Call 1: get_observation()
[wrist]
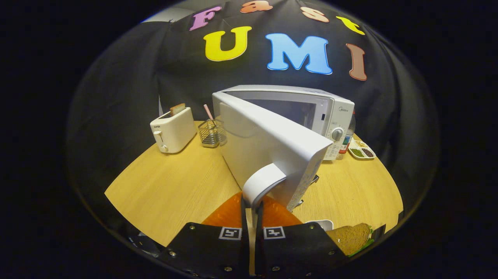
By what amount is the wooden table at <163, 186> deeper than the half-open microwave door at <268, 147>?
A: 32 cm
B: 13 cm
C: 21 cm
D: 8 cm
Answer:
C
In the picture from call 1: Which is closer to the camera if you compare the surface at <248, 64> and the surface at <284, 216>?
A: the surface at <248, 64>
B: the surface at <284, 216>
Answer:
B
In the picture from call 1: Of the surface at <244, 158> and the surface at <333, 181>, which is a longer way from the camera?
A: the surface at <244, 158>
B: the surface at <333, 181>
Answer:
B
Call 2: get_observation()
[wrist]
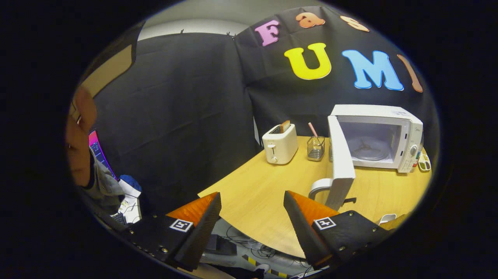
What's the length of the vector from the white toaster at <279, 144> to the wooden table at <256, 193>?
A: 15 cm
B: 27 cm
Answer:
B
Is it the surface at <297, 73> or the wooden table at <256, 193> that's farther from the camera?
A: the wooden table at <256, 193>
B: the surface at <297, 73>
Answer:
B
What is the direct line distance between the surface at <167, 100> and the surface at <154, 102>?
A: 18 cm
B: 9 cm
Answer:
B
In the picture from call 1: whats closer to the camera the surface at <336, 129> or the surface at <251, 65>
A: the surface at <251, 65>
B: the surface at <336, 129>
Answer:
B
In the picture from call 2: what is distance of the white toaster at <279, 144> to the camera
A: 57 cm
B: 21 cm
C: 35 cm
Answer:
A
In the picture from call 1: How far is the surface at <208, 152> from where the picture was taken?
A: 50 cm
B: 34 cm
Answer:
A
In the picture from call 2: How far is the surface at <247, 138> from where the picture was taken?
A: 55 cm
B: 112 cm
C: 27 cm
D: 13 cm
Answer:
B
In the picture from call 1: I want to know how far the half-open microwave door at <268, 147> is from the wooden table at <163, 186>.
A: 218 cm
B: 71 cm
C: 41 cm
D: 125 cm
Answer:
C
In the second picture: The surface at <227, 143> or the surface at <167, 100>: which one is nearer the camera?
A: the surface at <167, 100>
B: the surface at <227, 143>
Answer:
A
